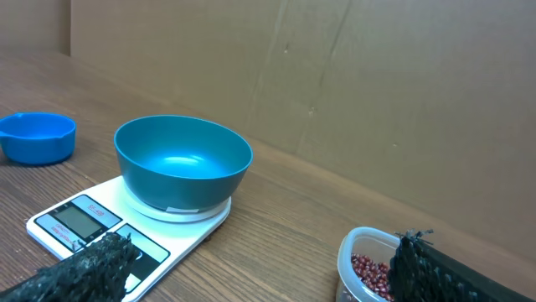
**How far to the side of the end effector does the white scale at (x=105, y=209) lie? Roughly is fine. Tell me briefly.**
Should be 0.19 metres to the left.

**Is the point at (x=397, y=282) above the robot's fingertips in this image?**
No.

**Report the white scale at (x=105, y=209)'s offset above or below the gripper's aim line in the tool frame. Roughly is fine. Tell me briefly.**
Move the gripper 0.12 metres down.

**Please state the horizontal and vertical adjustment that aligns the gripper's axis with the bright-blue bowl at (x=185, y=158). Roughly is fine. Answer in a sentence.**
It's 0.12 metres to the left and 0.11 metres down in the gripper's frame.

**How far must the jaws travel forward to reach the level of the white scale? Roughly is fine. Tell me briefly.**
Looks like 0.18 metres.

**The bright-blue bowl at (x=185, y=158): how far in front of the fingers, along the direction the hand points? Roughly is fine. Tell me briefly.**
Still 0.30 metres.

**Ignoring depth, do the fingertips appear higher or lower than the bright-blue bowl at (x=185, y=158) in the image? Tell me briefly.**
The fingertips are lower in the image.

